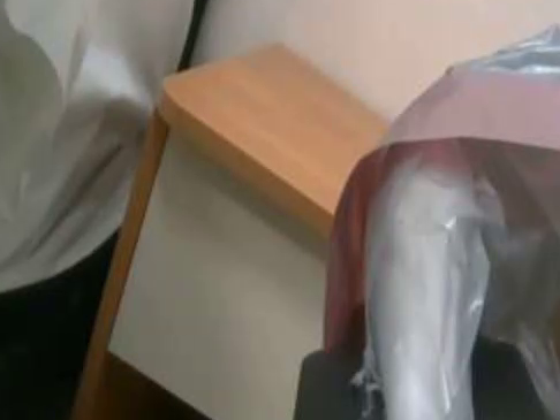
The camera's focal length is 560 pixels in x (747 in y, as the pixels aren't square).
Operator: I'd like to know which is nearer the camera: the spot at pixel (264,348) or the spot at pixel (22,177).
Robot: The spot at pixel (22,177).
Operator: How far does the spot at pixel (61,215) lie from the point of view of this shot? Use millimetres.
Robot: Roughly 452 millimetres.
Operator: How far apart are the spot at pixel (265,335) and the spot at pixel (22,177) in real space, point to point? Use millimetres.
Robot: Roughly 203 millimetres.
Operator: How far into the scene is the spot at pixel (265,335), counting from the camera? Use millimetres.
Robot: Roughly 419 millimetres.
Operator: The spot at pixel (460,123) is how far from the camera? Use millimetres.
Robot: Roughly 122 millimetres.
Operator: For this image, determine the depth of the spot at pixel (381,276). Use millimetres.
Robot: Roughly 115 millimetres.
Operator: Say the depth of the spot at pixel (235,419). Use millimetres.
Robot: Roughly 441 millimetres.
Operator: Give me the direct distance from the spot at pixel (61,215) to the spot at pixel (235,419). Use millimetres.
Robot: Roughly 176 millimetres.
